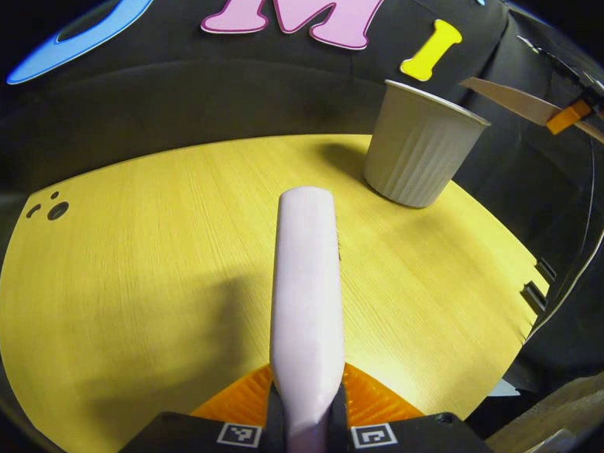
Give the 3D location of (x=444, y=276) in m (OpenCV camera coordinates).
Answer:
(0.221, 0.082, 0.329)

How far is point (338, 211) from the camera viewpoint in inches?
15.85

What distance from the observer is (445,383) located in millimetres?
199

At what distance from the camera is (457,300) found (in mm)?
296

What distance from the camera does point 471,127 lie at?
0.291 metres

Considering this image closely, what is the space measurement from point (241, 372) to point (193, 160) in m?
0.440

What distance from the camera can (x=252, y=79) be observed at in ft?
1.319

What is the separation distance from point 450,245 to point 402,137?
23.0 centimetres

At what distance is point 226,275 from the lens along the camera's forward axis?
278mm

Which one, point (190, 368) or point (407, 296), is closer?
point (190, 368)

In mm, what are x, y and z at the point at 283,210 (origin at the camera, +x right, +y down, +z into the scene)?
(-11, -12, 154)

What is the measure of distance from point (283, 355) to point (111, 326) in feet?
0.771

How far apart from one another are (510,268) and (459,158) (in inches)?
11.11

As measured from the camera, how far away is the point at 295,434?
0.245ft

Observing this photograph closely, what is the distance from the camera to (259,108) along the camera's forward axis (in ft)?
1.555

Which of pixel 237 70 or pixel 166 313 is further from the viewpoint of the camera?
pixel 237 70

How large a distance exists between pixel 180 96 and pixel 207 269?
1.196 ft

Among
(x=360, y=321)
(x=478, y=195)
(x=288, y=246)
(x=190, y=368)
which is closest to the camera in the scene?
(x=288, y=246)

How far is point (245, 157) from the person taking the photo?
48.9cm

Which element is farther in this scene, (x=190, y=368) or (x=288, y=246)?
(x=190, y=368)

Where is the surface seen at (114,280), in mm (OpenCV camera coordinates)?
(-238, 69, 240)

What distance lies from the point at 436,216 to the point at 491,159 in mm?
587

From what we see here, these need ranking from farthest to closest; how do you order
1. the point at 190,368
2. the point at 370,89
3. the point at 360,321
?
the point at 370,89 > the point at 360,321 > the point at 190,368
